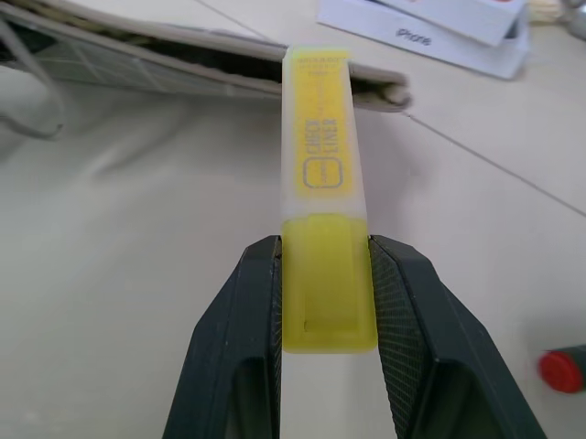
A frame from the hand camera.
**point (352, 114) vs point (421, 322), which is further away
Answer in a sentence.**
Between point (352, 114) and point (421, 322), the greater distance from the camera belongs to point (352, 114).

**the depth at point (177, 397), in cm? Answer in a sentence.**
Point (177, 397) lies at roughly 5.5 centimeters from the camera.

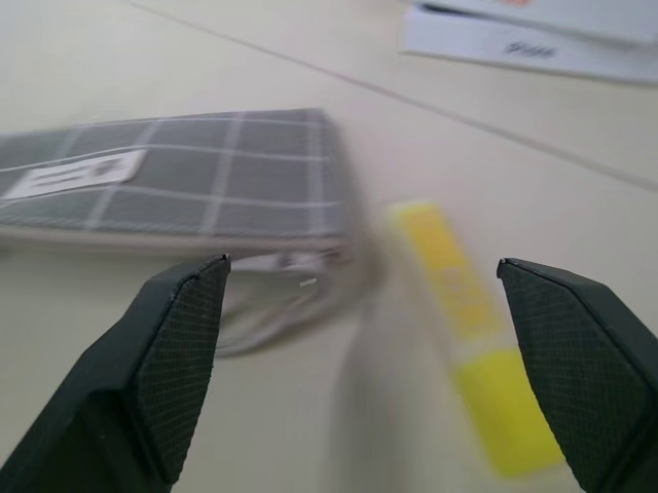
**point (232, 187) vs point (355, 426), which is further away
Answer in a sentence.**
Between point (232, 187) and point (355, 426), the greater distance from the camera belongs to point (232, 187).

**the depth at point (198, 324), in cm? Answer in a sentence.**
Point (198, 324) lies at roughly 8.0 centimeters from the camera.

